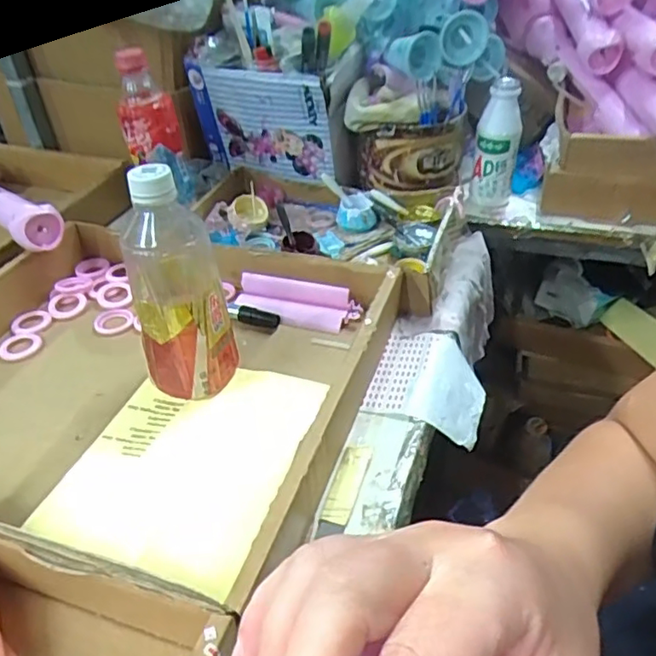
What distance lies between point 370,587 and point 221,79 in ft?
2.127

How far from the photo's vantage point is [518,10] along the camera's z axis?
81.9cm

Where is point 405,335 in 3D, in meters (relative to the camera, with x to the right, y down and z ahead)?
(0.072, 0.007, 0.556)

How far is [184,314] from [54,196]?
483 mm

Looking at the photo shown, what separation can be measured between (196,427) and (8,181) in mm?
563

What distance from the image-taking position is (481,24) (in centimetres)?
63.5

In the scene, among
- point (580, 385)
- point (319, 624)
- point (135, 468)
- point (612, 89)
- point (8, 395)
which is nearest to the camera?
point (319, 624)

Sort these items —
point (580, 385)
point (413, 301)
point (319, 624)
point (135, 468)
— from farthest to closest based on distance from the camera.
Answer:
point (580, 385)
point (413, 301)
point (135, 468)
point (319, 624)

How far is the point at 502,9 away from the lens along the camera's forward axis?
816mm

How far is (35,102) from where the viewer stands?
2.537 feet

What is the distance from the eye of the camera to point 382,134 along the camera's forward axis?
69.0 centimetres

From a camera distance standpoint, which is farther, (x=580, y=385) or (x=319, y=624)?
(x=580, y=385)

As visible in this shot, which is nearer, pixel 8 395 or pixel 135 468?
pixel 135 468

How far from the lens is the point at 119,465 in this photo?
43.2 cm

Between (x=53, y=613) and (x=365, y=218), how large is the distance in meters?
0.501

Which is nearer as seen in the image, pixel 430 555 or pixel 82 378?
pixel 430 555

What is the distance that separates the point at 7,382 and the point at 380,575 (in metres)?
0.473

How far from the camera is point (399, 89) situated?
691 mm

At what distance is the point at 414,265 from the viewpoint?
0.619 m

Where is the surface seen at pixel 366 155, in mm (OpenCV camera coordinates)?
(47, -209, 718)

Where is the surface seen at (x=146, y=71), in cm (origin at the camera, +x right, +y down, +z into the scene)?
(-18.4, -26.0, 60.2)

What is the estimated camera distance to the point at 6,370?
537mm

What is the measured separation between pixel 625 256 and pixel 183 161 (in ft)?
1.728
